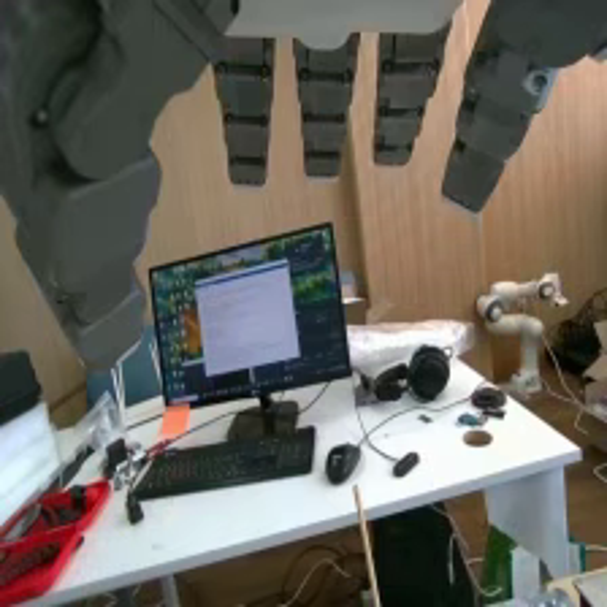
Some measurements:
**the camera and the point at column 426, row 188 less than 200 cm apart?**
no

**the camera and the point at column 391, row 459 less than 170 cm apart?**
yes

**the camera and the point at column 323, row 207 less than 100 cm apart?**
no

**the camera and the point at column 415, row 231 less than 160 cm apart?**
no

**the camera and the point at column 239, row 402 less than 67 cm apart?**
no

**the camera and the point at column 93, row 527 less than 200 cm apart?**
yes

